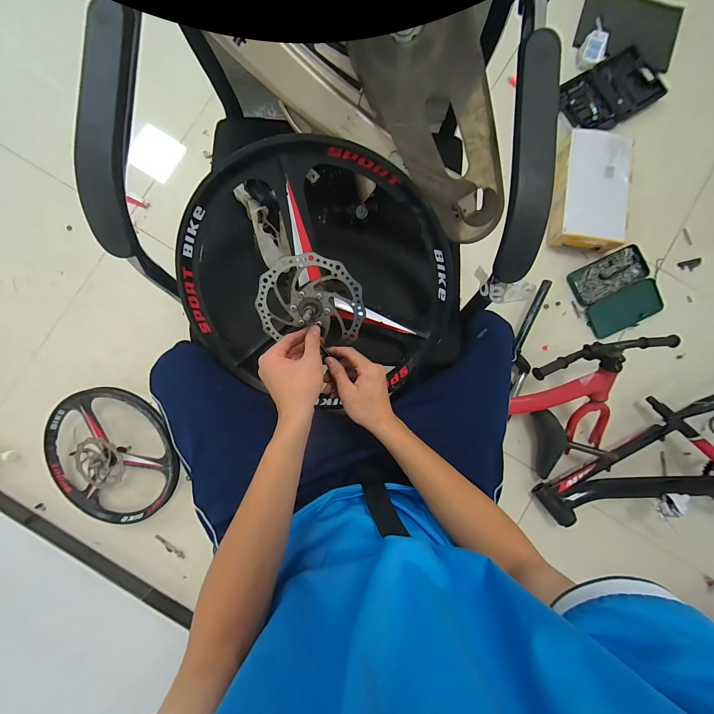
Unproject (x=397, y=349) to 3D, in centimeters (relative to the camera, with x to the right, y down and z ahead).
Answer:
(7.2, -1.2, 52.6)

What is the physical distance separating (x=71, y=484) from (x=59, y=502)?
10.2cm

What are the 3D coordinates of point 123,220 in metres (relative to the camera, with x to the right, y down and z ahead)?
(-0.276, -0.161, 0.354)

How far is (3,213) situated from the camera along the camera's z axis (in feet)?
3.129

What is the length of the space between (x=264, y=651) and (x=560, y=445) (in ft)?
3.100

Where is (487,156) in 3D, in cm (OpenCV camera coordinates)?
(17.9, -27.7, 41.4)

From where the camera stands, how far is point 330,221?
0.534m

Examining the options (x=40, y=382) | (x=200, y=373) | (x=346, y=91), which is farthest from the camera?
(x=40, y=382)

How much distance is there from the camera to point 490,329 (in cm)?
55.1

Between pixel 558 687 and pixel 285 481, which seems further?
pixel 285 481

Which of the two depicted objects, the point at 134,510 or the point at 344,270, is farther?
the point at 134,510

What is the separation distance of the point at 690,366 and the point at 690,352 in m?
0.051

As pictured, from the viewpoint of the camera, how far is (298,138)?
0.365 meters

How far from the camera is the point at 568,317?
1.001 m

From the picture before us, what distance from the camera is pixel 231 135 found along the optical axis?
571mm

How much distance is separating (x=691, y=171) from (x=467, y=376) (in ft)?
4.447

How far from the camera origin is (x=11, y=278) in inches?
37.89

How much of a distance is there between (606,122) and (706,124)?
40.8 cm

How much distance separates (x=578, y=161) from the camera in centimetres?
99.2

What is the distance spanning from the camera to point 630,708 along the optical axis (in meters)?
0.167

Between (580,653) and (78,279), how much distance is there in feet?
4.566

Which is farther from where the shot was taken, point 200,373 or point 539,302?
point 539,302

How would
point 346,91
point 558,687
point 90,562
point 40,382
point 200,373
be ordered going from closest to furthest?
point 558,687, point 346,91, point 200,373, point 90,562, point 40,382
